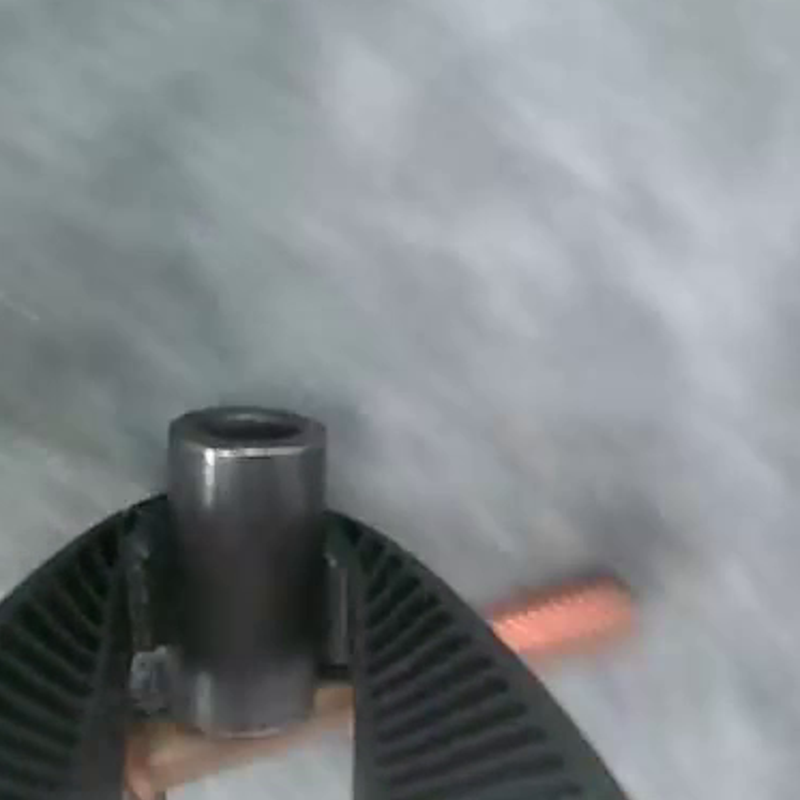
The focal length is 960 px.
The true length of the dark cylindrical metal sleeve, not its pixel size, is 4 cm.
